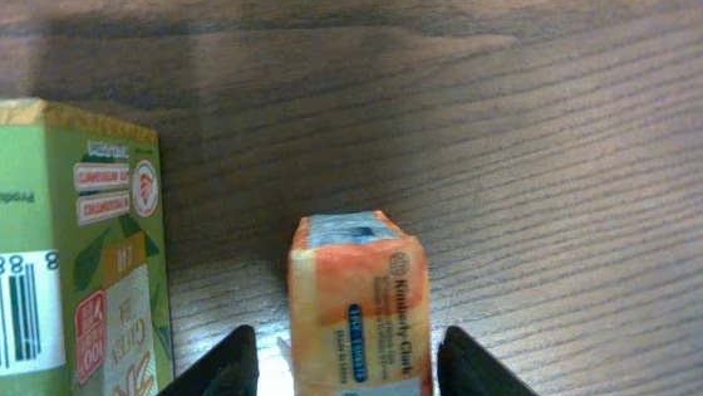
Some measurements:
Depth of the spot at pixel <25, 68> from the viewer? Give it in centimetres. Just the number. 11
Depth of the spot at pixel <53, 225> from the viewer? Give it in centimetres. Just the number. 6
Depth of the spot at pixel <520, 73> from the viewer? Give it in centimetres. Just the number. 13
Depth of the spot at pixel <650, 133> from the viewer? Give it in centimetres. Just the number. 13
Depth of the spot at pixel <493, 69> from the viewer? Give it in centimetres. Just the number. 12
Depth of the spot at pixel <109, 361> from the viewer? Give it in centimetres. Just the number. 8
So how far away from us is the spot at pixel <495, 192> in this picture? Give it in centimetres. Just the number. 13
